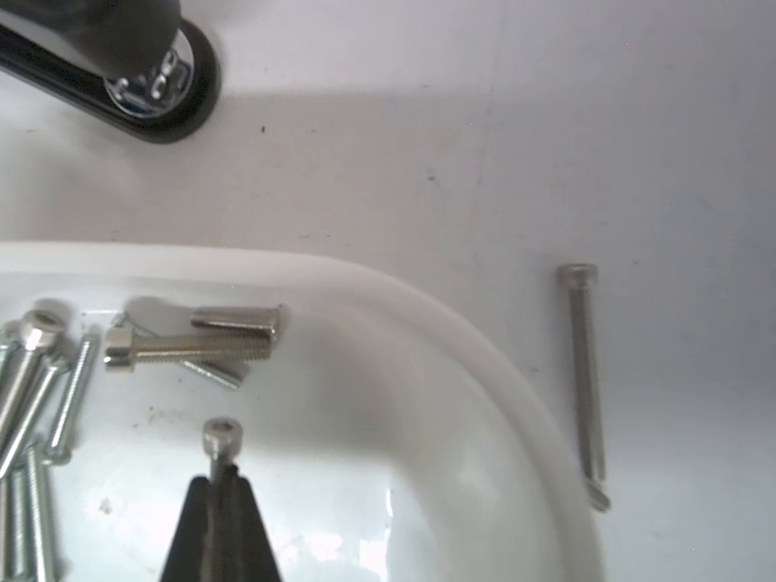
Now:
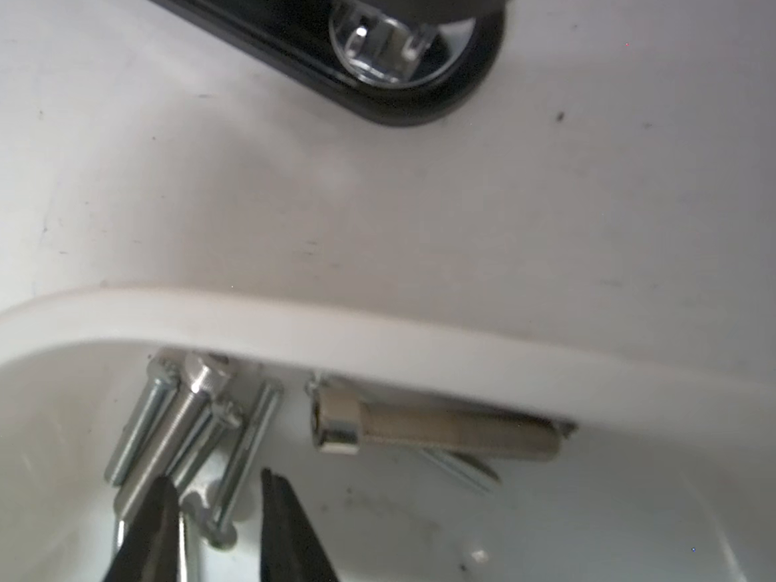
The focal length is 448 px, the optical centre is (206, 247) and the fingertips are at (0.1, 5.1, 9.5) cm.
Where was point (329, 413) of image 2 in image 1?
[111, 344]
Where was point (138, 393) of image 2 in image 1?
out of view
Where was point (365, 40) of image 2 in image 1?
[127, 87]
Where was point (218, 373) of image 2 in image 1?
[47, 333]
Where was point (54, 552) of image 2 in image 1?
out of view
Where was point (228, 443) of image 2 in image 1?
[60, 387]
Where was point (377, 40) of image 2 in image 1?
[136, 86]
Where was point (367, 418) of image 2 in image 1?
[137, 341]
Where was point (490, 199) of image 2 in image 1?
[226, 187]
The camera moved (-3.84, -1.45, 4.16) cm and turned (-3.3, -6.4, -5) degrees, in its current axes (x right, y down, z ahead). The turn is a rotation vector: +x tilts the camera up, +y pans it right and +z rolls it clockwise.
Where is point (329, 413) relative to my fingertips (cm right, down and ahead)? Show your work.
In image 1: (111, 344)
Lens distortion: small
Without the rotation = (111, 344) rotated by (3.3, 6.4, 5) degrees = (156, 310)
Disparity in x = 156 - 329 = -173 px
Pixels from centre = 156 - 206 = -50 px
Depth = (focal length * move right - pixels from centre * move ahead) / disparity = (448 * (-3.84) - (-50) * 4.16) / (-173) = (-1720.32 - (-208)) / (-173) = -1512.32 / (-173) = 8.7 cm
Right of the camera: about 2.4 cm
Down from the camera: about 3.0 cm
Offset = (right, down, depth) - fingertips = (2.4, 3.0, 8.7) - (0.1, 5.1, 9.5) = (2.3, -2.1, -0.8) cm
Between the fingers? no
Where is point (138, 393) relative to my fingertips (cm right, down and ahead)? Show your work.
In image 1: out of view, so can't triangulate
Depth by eye: about 11.5 cm
Right of the camera: about -1.7 cm
Down from the camera: about 3.5 cm
Offset = (right, down, depth) - fingertips = (-1.7, 3.5, 11.5) - (0.1, 5.1, 9.5) = (-1.8, -1.6, 2.0) cm
Between the fingers? no
